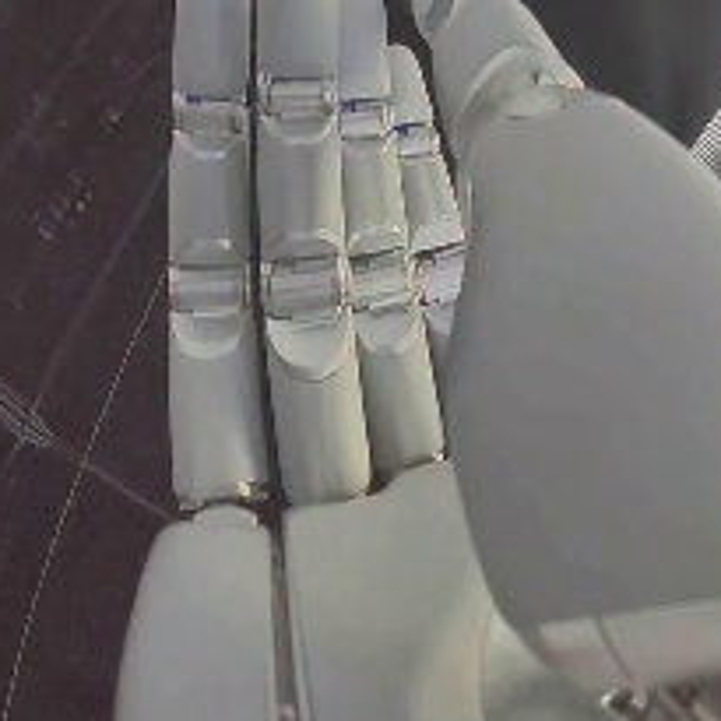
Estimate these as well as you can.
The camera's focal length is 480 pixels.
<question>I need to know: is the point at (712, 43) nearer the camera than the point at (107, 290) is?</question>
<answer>no</answer>
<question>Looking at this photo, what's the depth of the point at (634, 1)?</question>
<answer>about 888 millimetres</answer>
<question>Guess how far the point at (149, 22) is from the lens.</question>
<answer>about 718 millimetres</answer>
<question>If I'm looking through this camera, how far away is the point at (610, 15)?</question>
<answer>about 933 millimetres</answer>
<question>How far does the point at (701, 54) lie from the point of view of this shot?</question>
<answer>about 937 millimetres</answer>
